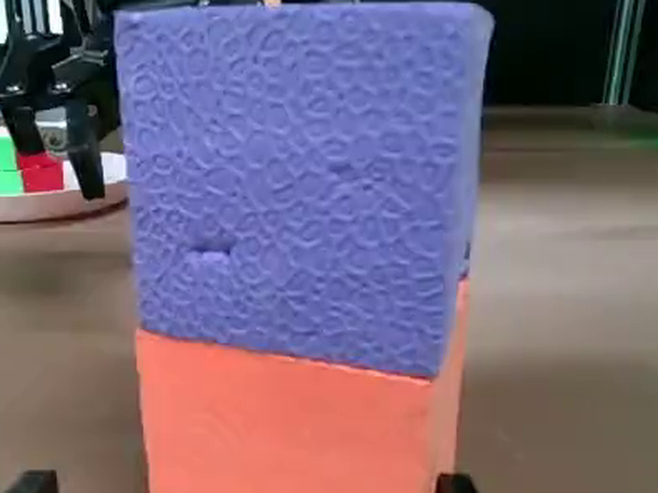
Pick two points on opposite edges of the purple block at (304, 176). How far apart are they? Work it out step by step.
Real size ≈ 5.9 cm
Endpoints: (304, 5), (304, 357)
Apparent size = 357 - 5 = 352 px
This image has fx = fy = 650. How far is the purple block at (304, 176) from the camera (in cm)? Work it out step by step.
Depth = focal length × real size / apparent size = 650 × 5.9 / 352 = 10.9 cm
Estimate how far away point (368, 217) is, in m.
0.106
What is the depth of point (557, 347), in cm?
26.5
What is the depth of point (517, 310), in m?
0.303
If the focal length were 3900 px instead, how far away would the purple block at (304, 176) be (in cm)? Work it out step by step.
Depth = focal length × real size / apparent size = 3900 × 5.9 / 352 = 65.4 cm
